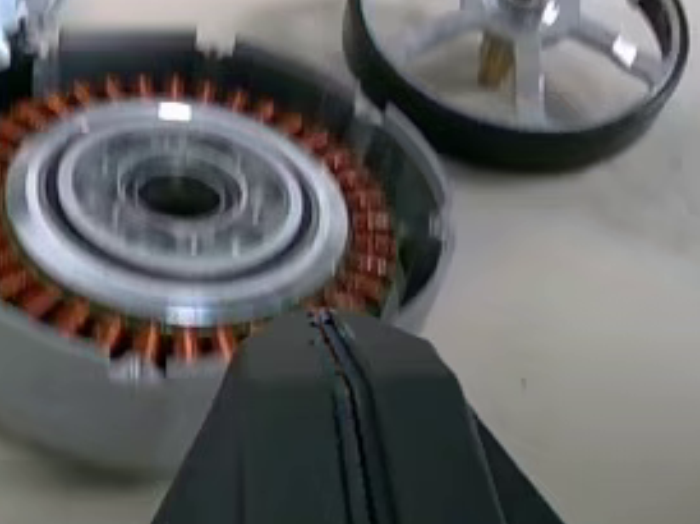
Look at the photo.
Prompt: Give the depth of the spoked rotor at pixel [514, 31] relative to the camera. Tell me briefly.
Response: Estimated at 24.1 cm.

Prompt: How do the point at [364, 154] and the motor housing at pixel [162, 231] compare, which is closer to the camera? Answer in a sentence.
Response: The motor housing at pixel [162, 231] sits closer.

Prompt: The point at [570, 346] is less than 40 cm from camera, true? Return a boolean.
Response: true

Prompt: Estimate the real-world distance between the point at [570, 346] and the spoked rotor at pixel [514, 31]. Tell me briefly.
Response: 8.3 cm or so.

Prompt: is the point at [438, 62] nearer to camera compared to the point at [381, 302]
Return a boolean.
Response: false

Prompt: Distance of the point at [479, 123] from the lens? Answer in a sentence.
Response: Its depth is about 22.5 cm.

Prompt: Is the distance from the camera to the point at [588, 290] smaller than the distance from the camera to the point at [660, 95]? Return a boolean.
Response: true

